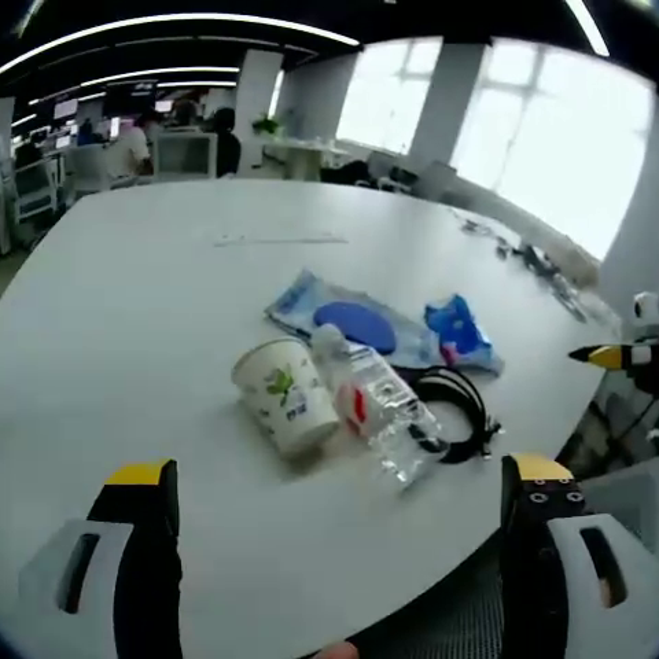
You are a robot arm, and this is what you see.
Is the white paper cup near column 276, row 376 narrow enough to go between the gripper's fingers at their full opening of 8 centimeters?
[A] Yes
[B] No
[A]
Would a person carrying the small blue packet near column 464, row 346 over to the white paper cup near column 276, row 376 have to move it toward the right or the left side of the photo?
[A] left
[B] right
[A]
Relative to the blue disc near column 361, row 326, where is the small blue packet near column 464, row 346 along the camera's left/right, up/down and forward/back axes?
[A] left 15 centimeters; down 3 centimeters; forward 1 centimeter
[B] left 15 centimeters; up 3 centimeters; forward 1 centimeter
[C] right 15 centimeters; down 3 centimeters; forward 1 centimeter
[D] right 15 centimeters; up 3 centimeters; forward 1 centimeter
[C]
